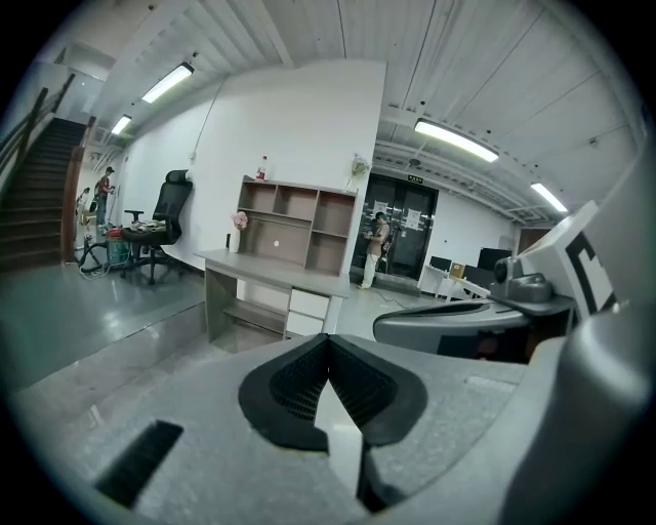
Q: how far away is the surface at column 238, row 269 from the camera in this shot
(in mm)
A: 804 mm.
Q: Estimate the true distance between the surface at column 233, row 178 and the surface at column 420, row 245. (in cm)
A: 396.4 cm.
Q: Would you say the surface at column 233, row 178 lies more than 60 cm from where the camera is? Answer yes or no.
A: Yes.
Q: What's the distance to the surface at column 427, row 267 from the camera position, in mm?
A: 3336 mm.
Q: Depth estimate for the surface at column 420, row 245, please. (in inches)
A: 139.2 in.
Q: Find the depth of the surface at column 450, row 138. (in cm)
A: 126.1 cm.
